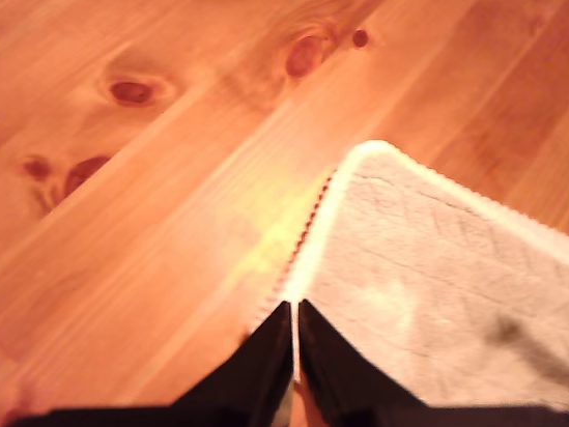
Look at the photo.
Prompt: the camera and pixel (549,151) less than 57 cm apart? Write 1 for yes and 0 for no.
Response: 1

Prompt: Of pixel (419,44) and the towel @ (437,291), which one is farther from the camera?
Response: pixel (419,44)

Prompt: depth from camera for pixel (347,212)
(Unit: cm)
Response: approximately 27.3 cm

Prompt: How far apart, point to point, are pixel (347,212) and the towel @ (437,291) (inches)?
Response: approximately 2.6 in

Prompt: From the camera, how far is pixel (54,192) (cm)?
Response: approximately 25.9 cm

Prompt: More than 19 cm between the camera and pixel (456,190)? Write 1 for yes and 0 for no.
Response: 1

